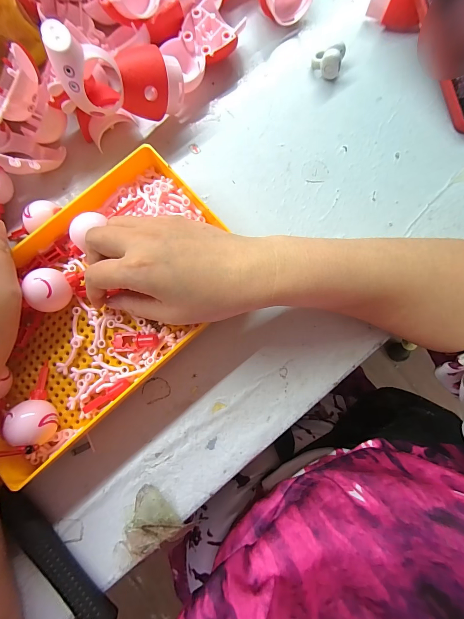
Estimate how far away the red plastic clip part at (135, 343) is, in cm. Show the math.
Opposite edges: (112, 343), (159, 342)
Physical span ~ 3.9 cm
Span in pixels = sqrt((159 - 112)**2 + (343 - 342)**2) = 47 px
Focal length ~ 290 px
Depth = focal length * physical span / span in pixels = 290 * 3.9 / 47 = 24.1 cm
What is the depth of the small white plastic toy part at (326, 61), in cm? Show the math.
Opposite edges: (332, 45), (331, 81)
Physical span ~ 3.4 cm
Span in pixels = sqrt((332 - 331)**2 + (81 - 45)**2) = 36 px
Depth = focal length * physical span / span in pixels = 290 * 3.4 / 36 = 27.4 cm
